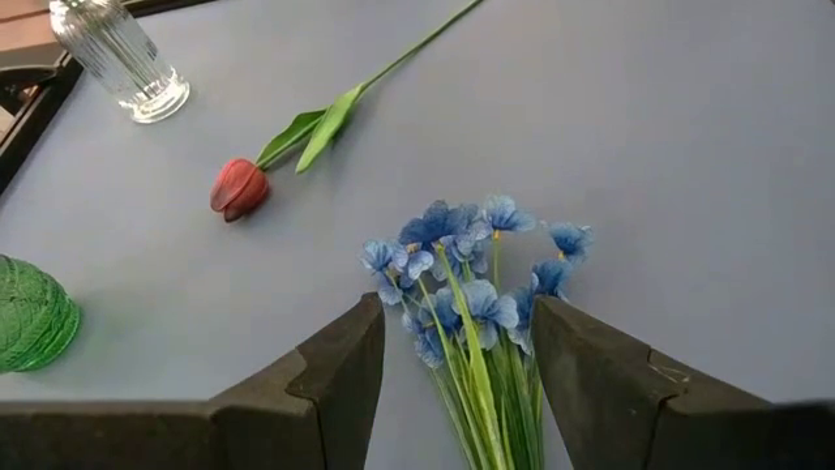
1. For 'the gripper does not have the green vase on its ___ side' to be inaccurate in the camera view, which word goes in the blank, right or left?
Left
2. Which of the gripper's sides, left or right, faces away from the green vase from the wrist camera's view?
Right
